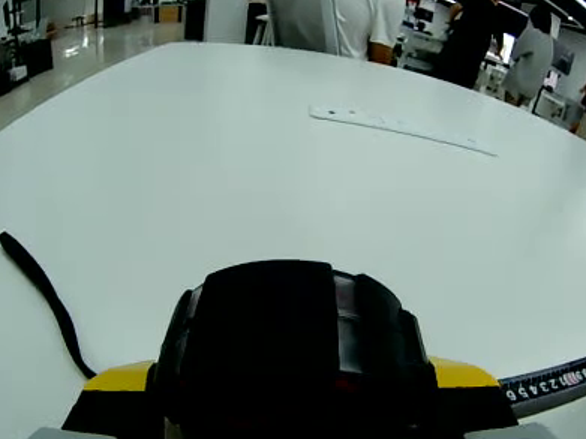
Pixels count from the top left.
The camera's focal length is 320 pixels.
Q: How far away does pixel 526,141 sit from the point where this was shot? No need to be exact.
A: About 44cm
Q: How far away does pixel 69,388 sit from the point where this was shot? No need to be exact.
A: About 11cm
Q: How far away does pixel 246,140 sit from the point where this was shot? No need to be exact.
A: About 31cm
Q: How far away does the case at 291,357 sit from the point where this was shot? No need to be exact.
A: About 7cm
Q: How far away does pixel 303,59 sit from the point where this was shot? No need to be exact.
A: About 63cm
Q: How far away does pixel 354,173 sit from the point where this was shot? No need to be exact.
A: About 28cm
